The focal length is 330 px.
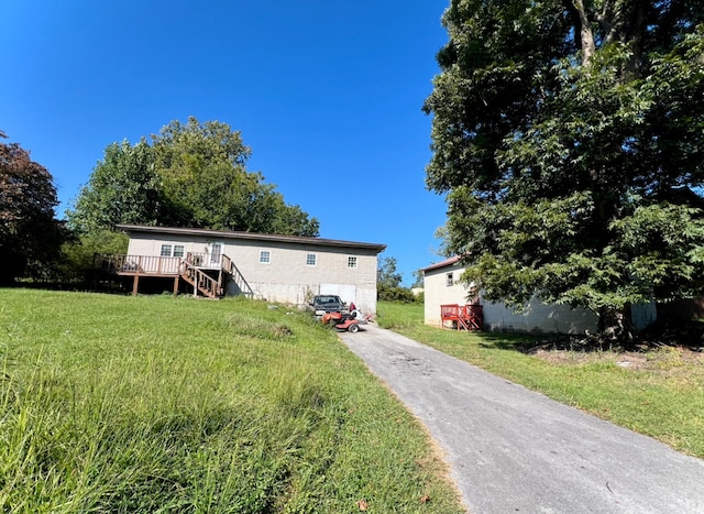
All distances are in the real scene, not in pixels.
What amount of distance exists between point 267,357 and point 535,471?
4660mm

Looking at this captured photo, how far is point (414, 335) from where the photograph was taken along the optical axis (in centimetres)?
1395

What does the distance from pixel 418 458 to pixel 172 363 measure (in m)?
3.01

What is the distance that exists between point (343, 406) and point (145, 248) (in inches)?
776

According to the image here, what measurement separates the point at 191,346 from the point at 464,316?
567 inches

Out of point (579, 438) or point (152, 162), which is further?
point (152, 162)

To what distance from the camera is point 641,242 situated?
7855 mm

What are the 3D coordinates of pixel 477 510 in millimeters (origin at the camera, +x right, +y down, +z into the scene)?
(960, 1928, 2551)

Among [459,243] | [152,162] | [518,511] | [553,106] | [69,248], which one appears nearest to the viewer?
[518,511]

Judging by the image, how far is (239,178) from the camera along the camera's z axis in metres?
33.5

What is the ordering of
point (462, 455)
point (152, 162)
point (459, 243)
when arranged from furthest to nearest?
point (152, 162) > point (459, 243) > point (462, 455)

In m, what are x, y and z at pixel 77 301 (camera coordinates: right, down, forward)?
(-9.25, 1.48, 11.29)

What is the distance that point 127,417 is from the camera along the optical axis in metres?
2.50

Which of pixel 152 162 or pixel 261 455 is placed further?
pixel 152 162

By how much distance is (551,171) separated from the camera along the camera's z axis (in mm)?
8688

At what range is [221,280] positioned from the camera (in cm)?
1936

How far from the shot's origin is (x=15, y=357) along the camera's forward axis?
3277 mm

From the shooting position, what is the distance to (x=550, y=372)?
293 inches

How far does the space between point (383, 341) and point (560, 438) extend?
7.99 meters

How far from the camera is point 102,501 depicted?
191cm

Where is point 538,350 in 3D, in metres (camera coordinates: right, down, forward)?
(5.53, 2.78, 9.94)

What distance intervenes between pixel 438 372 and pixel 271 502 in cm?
546

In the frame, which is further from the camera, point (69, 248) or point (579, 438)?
point (69, 248)
